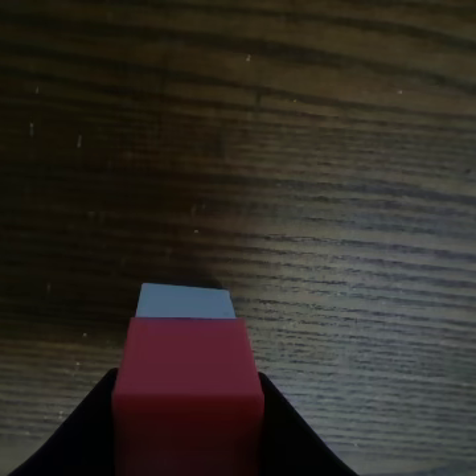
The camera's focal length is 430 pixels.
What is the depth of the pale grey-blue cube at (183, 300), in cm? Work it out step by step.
Real span ≈ 2.6 cm
Opposite edges: (140, 299), (232, 303)
Span in pixels = √((232 − 140)² + (303 − 299)²) = 92 px
Distance = focal length × real span ÷ span in pixels = 430 × 2.6 ÷ 92 = 12.2 cm
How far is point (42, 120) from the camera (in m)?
0.115
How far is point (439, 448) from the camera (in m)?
0.143
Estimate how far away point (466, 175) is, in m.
0.120
